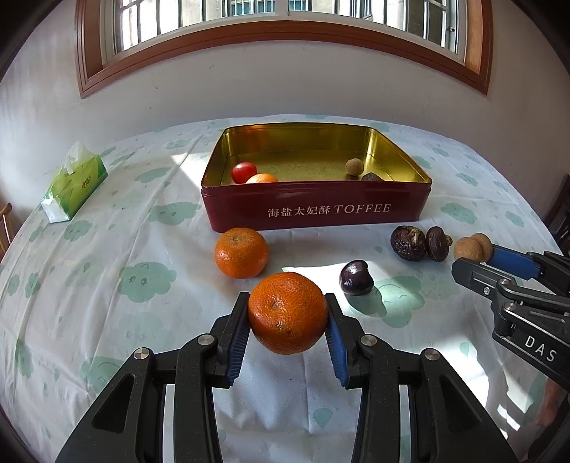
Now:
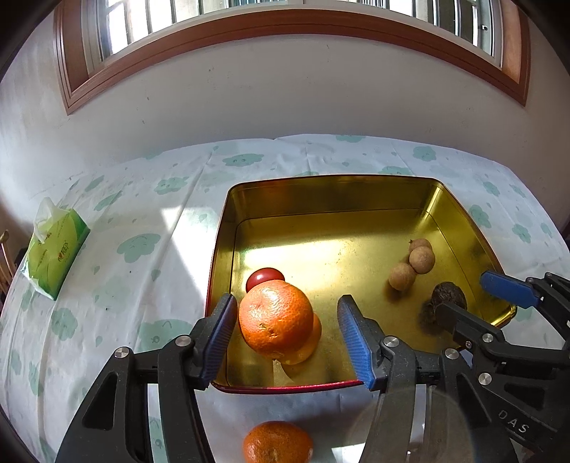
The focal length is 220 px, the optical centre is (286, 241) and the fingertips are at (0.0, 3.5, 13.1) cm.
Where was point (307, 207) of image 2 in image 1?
[281, 146]
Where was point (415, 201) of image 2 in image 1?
[359, 145]
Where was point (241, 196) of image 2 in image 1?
[232, 136]
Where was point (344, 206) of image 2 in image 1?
[306, 146]
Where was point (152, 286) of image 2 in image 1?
[163, 189]
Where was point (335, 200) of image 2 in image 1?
[300, 142]
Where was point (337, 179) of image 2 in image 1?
[301, 125]
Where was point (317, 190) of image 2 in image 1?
[288, 133]
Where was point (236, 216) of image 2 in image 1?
[227, 152]
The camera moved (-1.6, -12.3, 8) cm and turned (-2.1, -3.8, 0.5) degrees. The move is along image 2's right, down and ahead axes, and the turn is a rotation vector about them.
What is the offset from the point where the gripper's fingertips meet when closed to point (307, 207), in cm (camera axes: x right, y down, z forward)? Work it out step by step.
Same point in image 1: (281, 146)
Lens distortion: too large to triangulate
Depth by eye ≈ 23.2 cm
Right of the camera = (x − centre x) × depth ÷ focal length = (307 − 286) × 23.2 ÷ 220 = 2.2 cm
Down from the camera = (y − centre y) × depth ÷ focal length = (207 − 241) × 23.2 ÷ 220 = -3.6 cm
Offset = (right, down, depth) − fingertips = (2.2, -3.6, 23.2) − (0.0, 3.5, 13.1) = (2.2, -7.1, 10.1) cm
Between the fingers? no
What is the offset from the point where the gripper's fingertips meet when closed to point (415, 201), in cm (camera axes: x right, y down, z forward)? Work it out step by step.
Same point in image 1: (359, 145)
Lens distortion: too large to triangulate
Depth by eye ≈ 22.7 cm
Right of the camera ≈ 15.3 cm
Down from the camera ≈ -4.7 cm
Offset = (right, down, depth) − fingertips = (15.3, -4.7, 22.7) − (0.0, 3.5, 13.1) = (15.3, -8.2, 9.6) cm
Between the fingers? no
